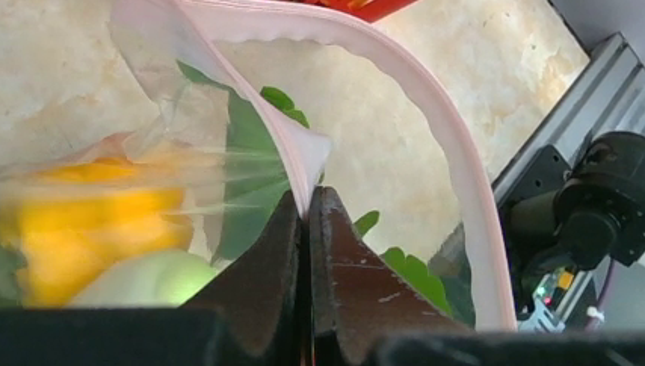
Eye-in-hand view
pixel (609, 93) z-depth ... 70.5 centimetres
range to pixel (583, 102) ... 67.8 centimetres
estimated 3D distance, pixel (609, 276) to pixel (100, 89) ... 47.9 centimetres
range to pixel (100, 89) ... 42.6 centimetres
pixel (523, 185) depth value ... 59.1 centimetres
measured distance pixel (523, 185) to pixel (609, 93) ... 20.0 centimetres
